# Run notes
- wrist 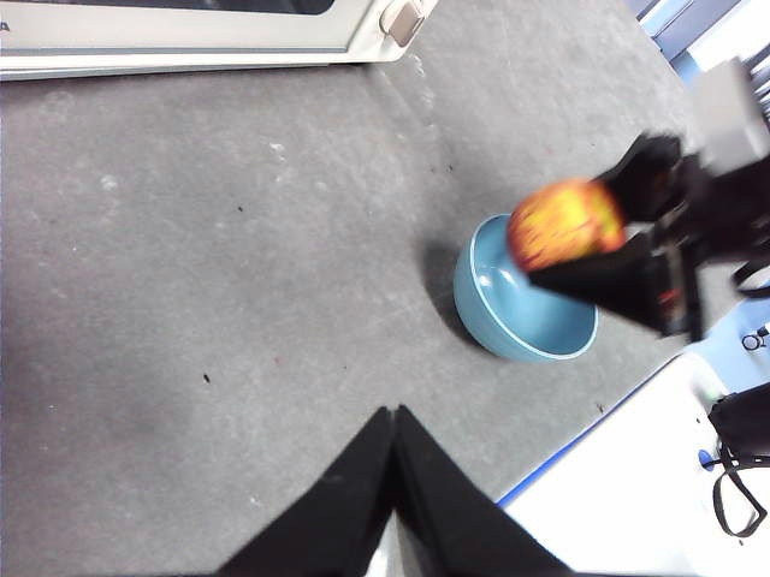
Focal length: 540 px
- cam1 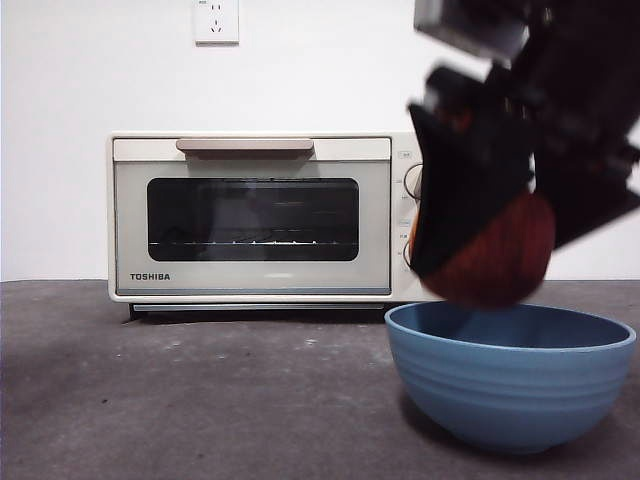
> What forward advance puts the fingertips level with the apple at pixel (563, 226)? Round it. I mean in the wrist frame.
Roughly 21 centimetres ahead of the tips.
